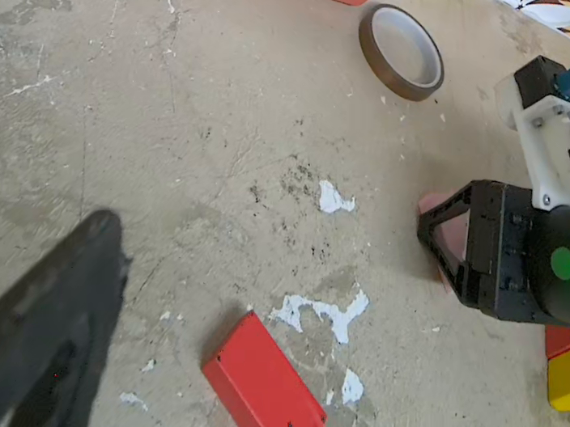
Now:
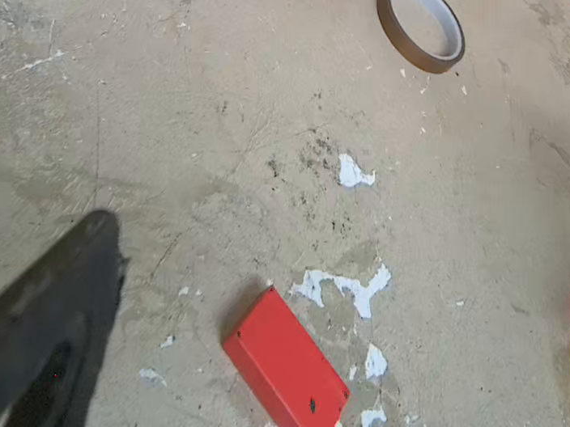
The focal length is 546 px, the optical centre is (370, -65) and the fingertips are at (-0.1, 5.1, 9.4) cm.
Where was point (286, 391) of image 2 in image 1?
[264, 414]
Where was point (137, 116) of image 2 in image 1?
[122, 141]
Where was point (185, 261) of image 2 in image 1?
[166, 286]
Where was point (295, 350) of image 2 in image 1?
[274, 374]
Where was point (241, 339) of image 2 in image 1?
[221, 363]
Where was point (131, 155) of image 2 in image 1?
[116, 180]
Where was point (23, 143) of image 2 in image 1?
[11, 168]
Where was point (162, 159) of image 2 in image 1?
[146, 184]
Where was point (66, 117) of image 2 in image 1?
[53, 142]
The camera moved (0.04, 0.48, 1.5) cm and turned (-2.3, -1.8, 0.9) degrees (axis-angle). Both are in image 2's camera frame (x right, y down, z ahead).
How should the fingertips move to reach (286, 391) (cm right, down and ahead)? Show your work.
Match in image 1: (264, 414)
Lens distortion: small, but non-square pixels can throw off triangulation
Depth by eye ≈ 24.7 cm
Right of the camera ≈ -3.8 cm
Down from the camera ≈ 19.3 cm
From the fingertips = (right, down, depth) - fingertips = (-3.8, 19.3, 24.7) - (-0.1, 5.1, 9.4) = (-3.7, 14.2, 15.3) cm
Between the fingers? no
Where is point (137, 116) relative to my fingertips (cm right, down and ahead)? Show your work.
Match in image 1: (122, 141)
Lens distortion: small
With the camera's turn undone = (122, 141) rotated by (2.3, 1.8, -0.9) degrees = (149, 117)
Shift in x = 149 - 137 = 12 px
Pixels from centre = 149 - 370 = -221 px
Depth = (focal length * move right - pixels from centre * move ahead) / shift = (546 * 0.04 - (-221) * 1.5) / 12 = (21.84 - (-331.5)) / 12 = 353.34 / 12 = 29.4 cm
Right of the camera ≈ -12.6 cm
Down from the camera ≈ 9.1 cm
From the fingertips = (right, down, depth) - fingertips = (-12.6, 9.1, 29.4) - (-0.1, 5.1, 9.4) = (-12.5, 4.0, 20.0) cm
Between the fingers? no
